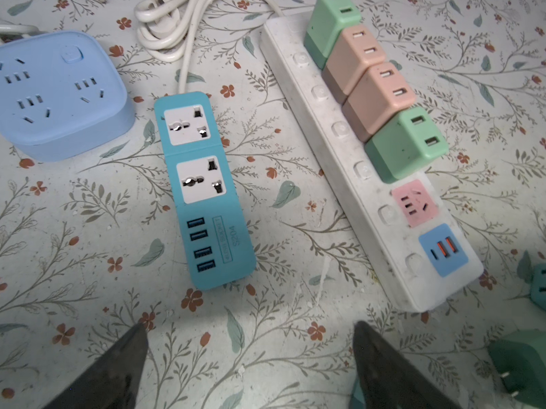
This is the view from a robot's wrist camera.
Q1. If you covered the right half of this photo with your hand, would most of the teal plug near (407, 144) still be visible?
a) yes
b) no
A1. b) no

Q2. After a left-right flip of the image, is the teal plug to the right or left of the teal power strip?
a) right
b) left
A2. b) left

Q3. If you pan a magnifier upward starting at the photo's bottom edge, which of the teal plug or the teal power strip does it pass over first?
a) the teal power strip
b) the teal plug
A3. a) the teal power strip

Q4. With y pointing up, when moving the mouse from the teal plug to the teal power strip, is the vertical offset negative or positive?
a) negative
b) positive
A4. a) negative

